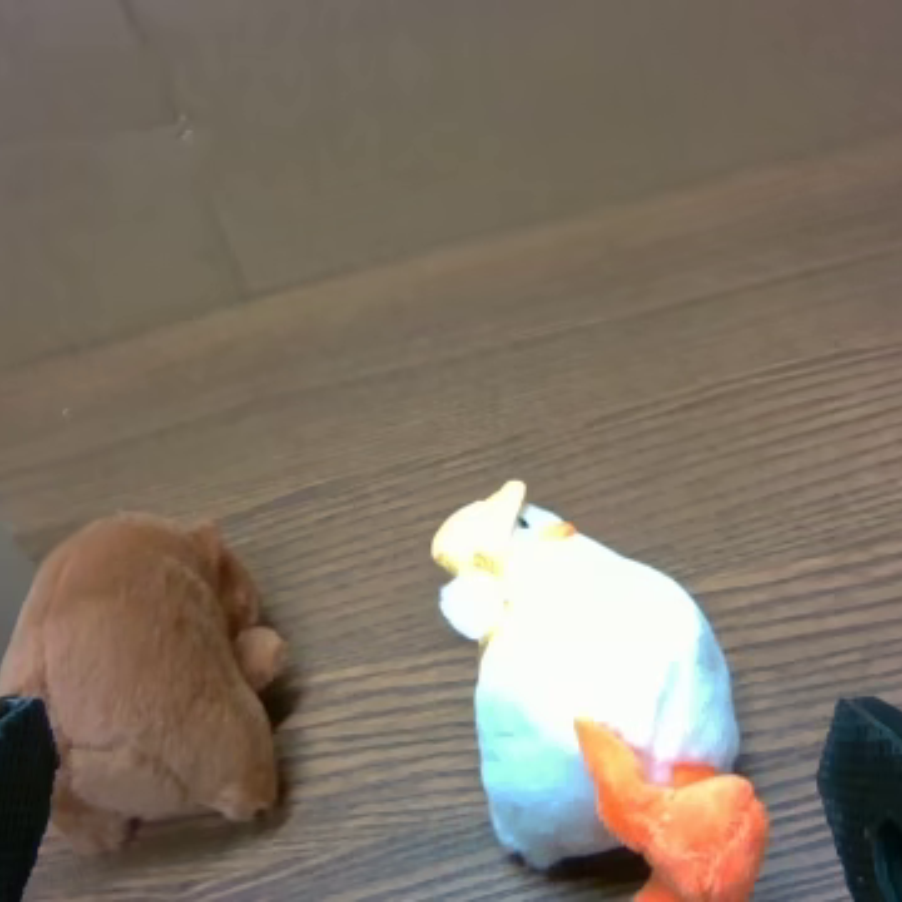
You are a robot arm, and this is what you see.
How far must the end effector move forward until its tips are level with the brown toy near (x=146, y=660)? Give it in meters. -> About 0.126 meters, forward only.
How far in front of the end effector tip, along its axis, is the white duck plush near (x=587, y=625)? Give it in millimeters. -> Approx. 103 millimeters.
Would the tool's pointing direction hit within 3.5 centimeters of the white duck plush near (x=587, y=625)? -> nope
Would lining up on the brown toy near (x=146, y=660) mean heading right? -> nope
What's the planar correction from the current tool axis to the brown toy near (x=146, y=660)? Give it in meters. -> You'd move 0.086 meters left and 0.090 meters down.
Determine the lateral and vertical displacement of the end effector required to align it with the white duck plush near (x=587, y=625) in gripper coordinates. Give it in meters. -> Move 0.042 meters right and 0.060 meters down.
